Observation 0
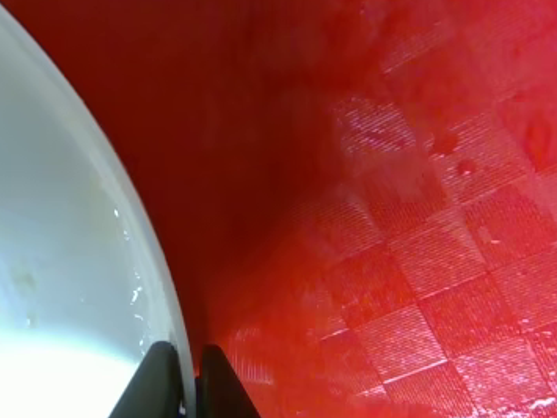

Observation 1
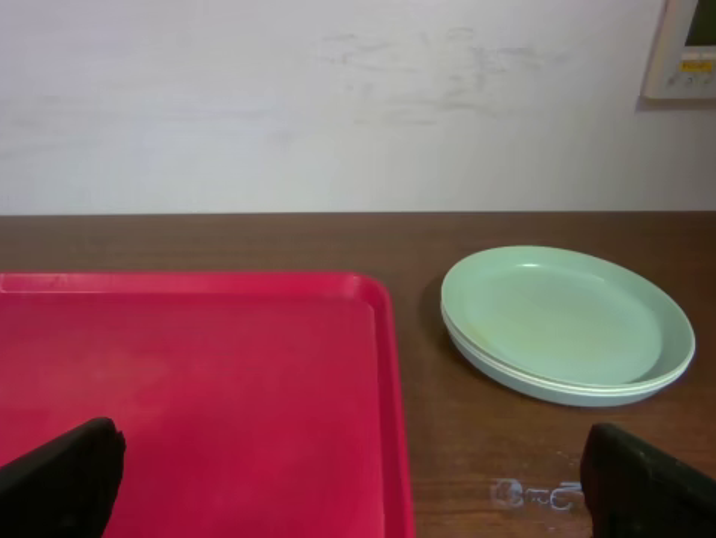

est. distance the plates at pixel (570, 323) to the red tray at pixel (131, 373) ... 35.0 centimeters
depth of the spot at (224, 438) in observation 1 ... 30.5 centimeters
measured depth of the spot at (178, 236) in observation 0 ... 9.5 centimeters
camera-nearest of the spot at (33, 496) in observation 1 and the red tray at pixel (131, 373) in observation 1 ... The spot at (33, 496) in observation 1
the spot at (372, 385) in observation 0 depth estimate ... 10.2 centimeters
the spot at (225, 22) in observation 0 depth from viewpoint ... 8.4 centimeters
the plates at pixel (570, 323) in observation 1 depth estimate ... 40.4 centimeters
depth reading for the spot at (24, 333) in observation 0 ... 9.9 centimeters
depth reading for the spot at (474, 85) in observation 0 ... 8.6 centimeters
